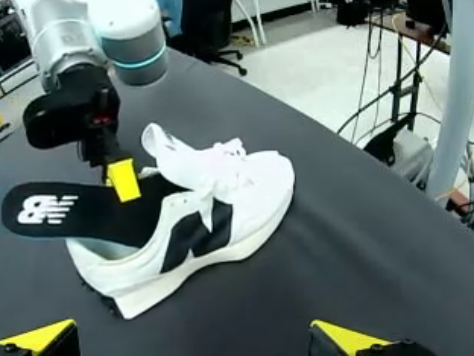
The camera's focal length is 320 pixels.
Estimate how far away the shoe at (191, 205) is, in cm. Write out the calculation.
Real span ≈ 24.8 cm
Endpoints: (119, 310), (237, 140)
Span in the image = sqrt((237 - 119)^2 + (310 - 140)^2) = 207 px
Distance = focal length * real span / span in the image = 320 * 24.8 / 207 = 38.3 cm
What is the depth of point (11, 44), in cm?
216.1
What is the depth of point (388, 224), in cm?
34.6
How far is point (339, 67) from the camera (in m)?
2.234
